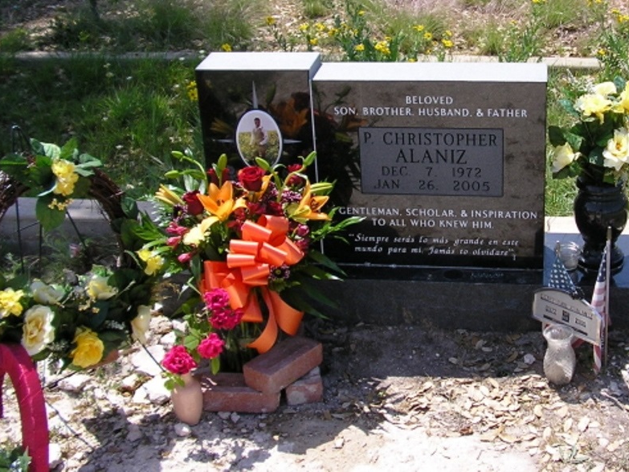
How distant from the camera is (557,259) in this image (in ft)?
15.2

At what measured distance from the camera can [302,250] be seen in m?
4.26

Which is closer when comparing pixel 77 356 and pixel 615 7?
pixel 77 356

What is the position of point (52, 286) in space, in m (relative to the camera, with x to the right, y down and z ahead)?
(-0.99, 0.19, 4.05)

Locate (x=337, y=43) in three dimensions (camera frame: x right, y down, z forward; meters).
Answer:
(0.16, -1.34, 7.34)

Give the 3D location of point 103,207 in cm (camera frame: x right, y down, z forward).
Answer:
(-88, -12, 442)

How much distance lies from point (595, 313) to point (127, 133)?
3396mm

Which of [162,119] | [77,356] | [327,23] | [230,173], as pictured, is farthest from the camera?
[327,23]

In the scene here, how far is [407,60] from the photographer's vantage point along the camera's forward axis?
6411 millimetres

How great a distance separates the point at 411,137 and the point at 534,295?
2.78 ft

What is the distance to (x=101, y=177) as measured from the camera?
168 inches

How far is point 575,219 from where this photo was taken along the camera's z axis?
15.1ft

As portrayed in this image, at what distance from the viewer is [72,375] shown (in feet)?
14.9

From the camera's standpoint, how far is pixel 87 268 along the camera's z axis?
17.5ft

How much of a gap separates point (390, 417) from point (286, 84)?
4.80ft

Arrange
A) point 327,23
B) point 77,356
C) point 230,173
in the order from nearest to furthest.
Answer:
point 77,356 → point 230,173 → point 327,23

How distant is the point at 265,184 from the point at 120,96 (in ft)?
9.41

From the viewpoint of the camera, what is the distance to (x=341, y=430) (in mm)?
4108

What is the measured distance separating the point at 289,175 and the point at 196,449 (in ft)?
3.80

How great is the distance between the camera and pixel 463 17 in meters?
7.69

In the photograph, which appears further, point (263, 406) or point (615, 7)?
point (615, 7)

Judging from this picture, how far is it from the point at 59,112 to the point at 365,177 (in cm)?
292

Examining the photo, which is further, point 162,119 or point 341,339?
point 162,119
